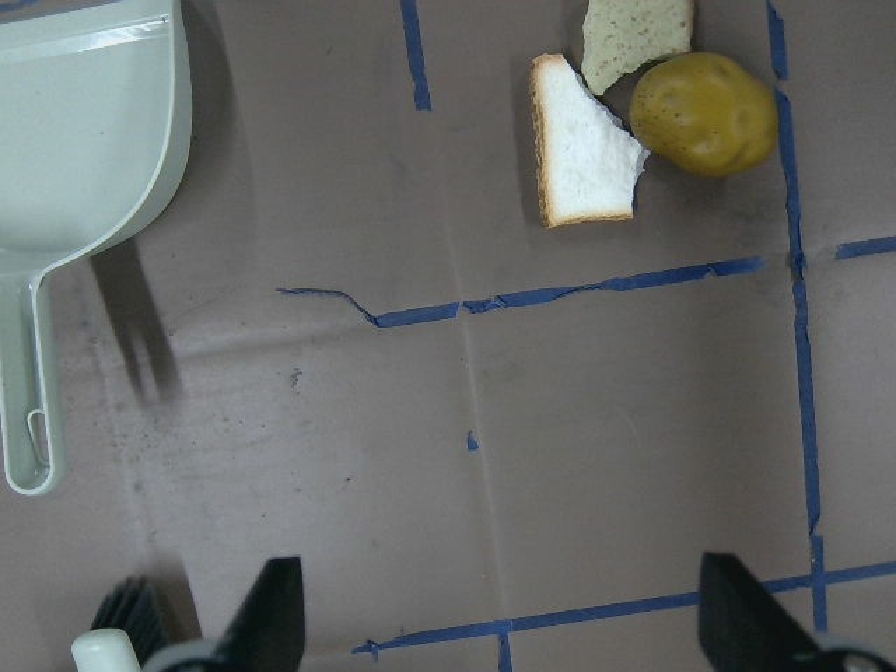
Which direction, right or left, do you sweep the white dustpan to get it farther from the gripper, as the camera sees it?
Left.
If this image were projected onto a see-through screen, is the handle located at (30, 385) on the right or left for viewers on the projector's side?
Left.
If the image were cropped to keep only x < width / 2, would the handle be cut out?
No.
